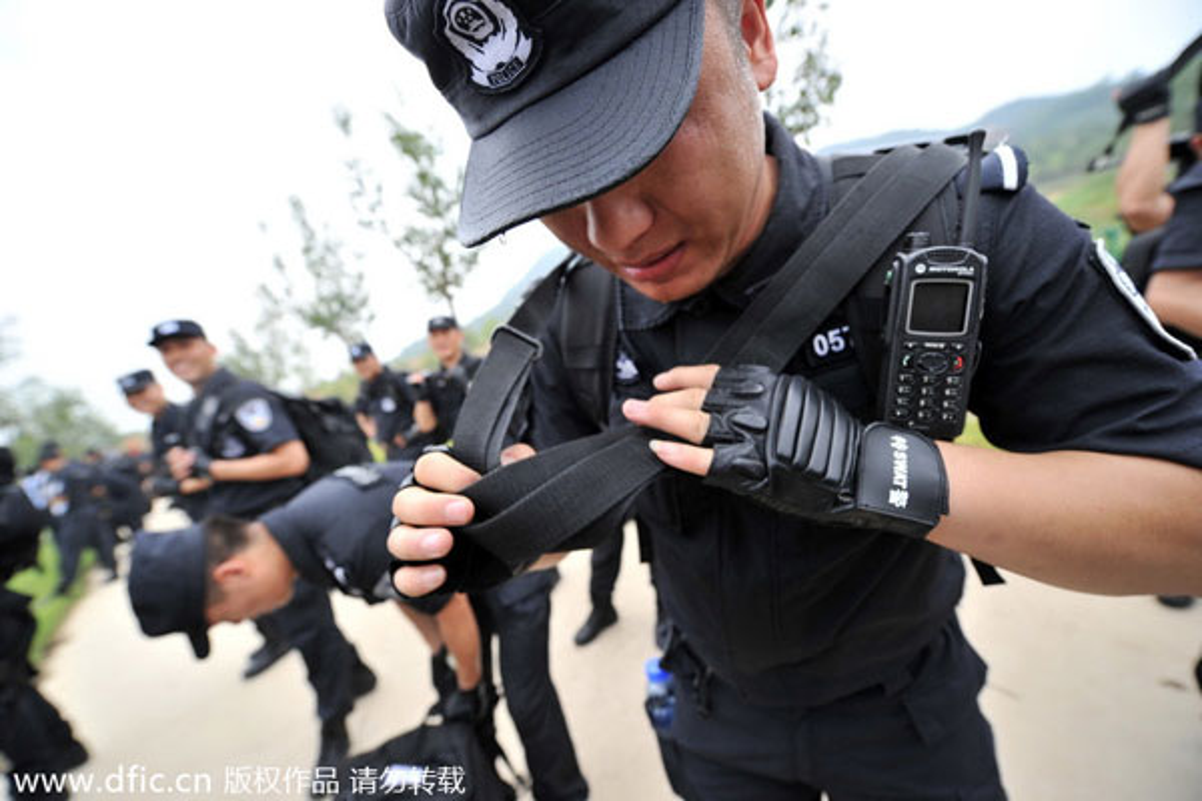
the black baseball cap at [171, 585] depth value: 97.3 centimetres
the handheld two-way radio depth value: 41.8 centimetres
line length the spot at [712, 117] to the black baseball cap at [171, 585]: 110.7 centimetres
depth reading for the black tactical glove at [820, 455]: 42.0 centimetres
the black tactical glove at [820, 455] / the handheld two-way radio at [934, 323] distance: 12.6 centimetres
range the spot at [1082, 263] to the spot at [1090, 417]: 11.0 centimetres
